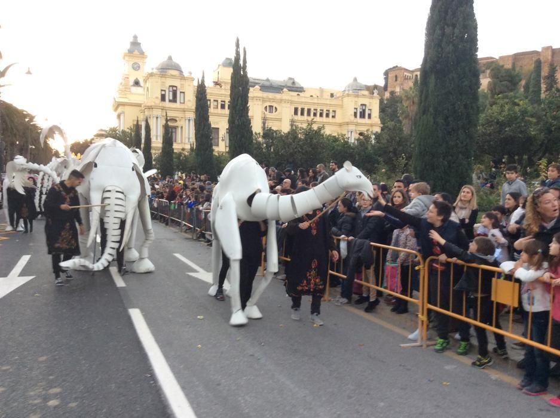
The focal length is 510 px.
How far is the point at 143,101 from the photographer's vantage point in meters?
73.2

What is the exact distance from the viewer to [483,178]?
23266mm

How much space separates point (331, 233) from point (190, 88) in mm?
61568

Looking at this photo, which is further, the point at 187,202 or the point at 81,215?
the point at 187,202

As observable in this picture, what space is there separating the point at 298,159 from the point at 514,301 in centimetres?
2535

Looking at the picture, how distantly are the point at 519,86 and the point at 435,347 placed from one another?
72819mm

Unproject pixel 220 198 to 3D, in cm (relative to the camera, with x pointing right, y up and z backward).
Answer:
(-83, 14, -711)

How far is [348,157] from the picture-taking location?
112ft

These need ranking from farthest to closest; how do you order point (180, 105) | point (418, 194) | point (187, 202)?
point (180, 105)
point (187, 202)
point (418, 194)

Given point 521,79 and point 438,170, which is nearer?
point 438,170

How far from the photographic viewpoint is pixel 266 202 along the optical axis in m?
6.43

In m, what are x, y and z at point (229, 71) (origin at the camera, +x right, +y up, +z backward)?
(-7.30, 19.94, -74.81)

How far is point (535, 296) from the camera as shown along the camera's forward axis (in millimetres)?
4562

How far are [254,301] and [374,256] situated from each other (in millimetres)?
1740

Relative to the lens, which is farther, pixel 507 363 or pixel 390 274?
pixel 390 274

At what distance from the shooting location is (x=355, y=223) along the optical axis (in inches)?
313

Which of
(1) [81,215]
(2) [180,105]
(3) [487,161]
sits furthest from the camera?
(2) [180,105]

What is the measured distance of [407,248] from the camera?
7.00 metres

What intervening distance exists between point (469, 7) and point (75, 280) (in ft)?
36.0

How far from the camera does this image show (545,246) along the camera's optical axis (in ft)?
14.9

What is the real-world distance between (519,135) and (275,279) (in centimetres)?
1963

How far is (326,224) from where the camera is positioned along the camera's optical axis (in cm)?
664

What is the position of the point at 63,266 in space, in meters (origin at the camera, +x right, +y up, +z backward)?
(-3.19, -0.84, -7.57)
